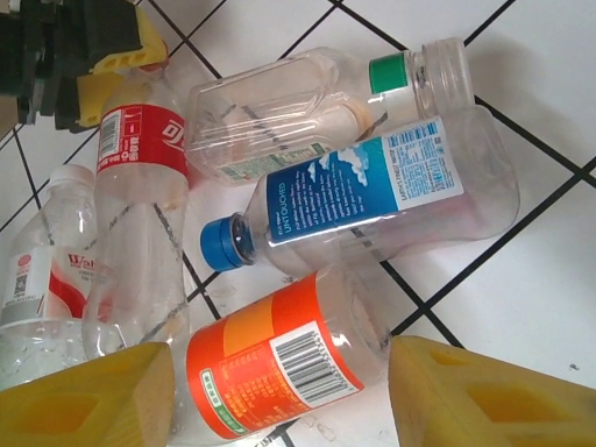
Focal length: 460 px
After a horizontal flip of this photo, the gripper would be on which side of the blue-labelled bottle @ x=433, y=183: right or left?
right

If the aim is to nudge the cap @ x=218, y=249 so it ends up further from the blue-labelled bottle @ x=433, y=183, should the gripper contact the cap @ x=218, y=249 on its right or left side from the camera's perspective?
right

